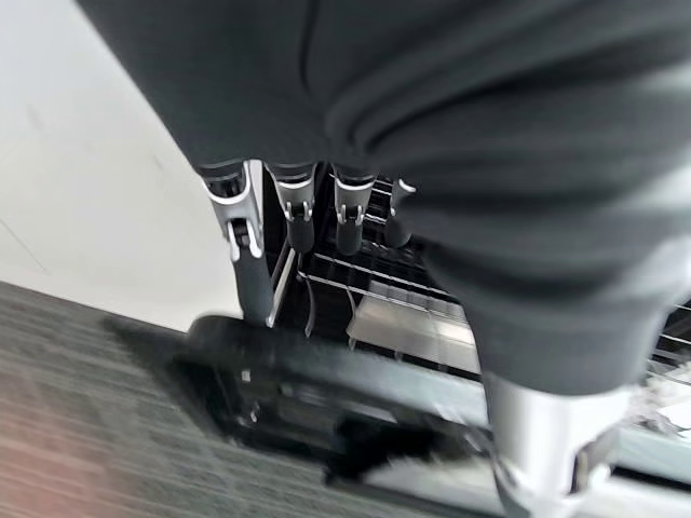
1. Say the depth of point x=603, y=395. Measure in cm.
7.4 centimeters
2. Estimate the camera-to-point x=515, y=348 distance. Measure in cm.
6.4 centimeters
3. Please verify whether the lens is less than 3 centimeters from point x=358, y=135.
No
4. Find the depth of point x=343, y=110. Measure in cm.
6.5 centimeters
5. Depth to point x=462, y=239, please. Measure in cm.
6.1 centimeters
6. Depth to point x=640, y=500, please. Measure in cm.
21.7 centimeters
